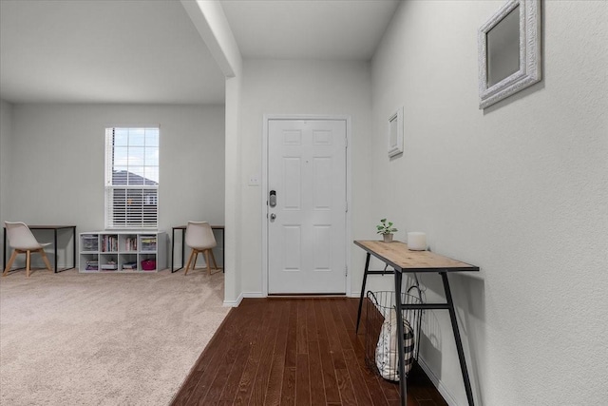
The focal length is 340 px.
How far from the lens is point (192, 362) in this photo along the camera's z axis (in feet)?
7.25

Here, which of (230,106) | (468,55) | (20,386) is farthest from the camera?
(230,106)

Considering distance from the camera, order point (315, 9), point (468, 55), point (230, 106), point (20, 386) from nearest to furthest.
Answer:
point (468, 55)
point (20, 386)
point (315, 9)
point (230, 106)

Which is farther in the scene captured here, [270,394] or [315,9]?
[315,9]

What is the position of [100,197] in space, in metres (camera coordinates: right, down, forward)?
(-3.42, -0.10, 5.64)

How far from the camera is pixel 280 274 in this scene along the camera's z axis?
3779 mm

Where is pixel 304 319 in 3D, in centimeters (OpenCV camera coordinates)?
(0, 106, 304)

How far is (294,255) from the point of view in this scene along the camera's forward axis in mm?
3783

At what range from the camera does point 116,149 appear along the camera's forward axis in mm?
5754

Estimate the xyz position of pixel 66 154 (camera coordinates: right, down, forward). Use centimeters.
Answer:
(-398, -81, 563)

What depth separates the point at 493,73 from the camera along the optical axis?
1380 millimetres

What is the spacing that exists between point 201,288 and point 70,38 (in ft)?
10.1

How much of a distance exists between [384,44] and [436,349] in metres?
2.67

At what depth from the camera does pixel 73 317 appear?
3.13 meters

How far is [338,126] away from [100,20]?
253 cm

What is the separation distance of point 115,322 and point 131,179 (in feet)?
11.0

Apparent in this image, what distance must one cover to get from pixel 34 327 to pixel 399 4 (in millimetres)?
4079

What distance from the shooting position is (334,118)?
3.79m

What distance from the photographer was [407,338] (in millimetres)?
1949

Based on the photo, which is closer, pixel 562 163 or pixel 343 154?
pixel 562 163

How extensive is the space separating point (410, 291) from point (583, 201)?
1.61 meters

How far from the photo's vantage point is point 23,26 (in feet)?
10.6

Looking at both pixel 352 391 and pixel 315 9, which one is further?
pixel 315 9
